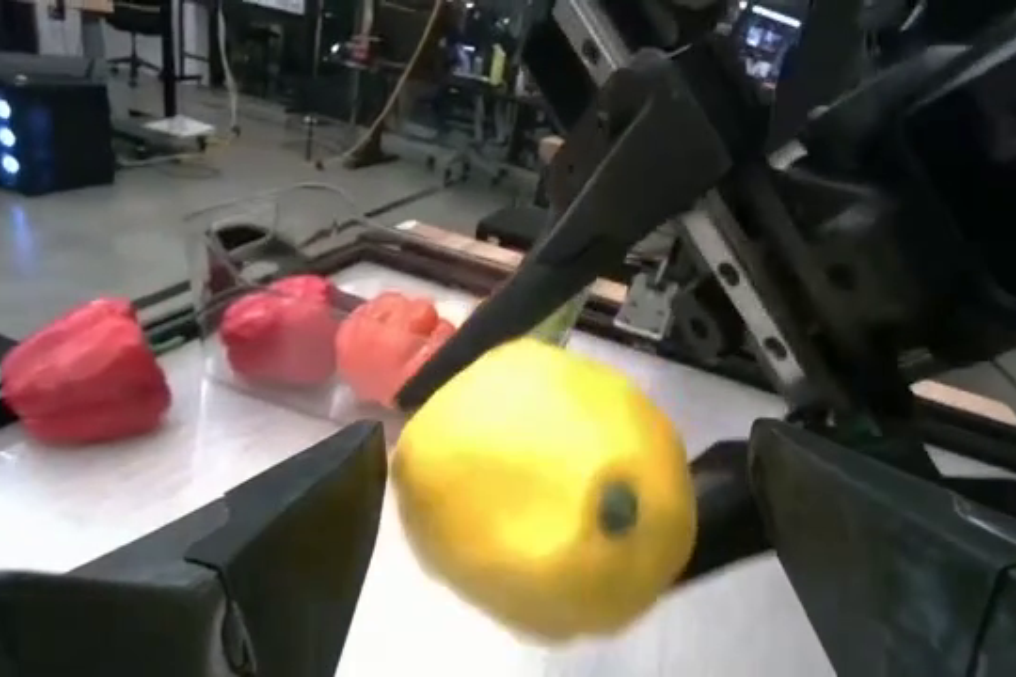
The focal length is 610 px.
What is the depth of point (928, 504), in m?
0.071
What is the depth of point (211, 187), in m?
3.534
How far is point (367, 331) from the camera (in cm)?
38.5
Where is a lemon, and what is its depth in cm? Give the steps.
Pixel: (540, 476)
Edge pixels: (432, 396), (665, 590)
Size in the image = sqrt((665 - 432)**2 + (590 - 396)**2) = 303 px
Real size ~ 5.4 cm
Distance = focal length * real size / size in the image = 610 * 5.4 / 303 = 10.9 cm
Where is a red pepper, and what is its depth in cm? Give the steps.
Pixel: (81, 375)
Edge pixels: (53, 322), (109, 439)
Size in the image = sqrt((109 - 53)**2 + (439 - 322)**2) = 130 px
Real size ~ 7.1 cm
Distance = focal length * real size / size in the image = 610 * 7.1 / 130 = 33.3 cm
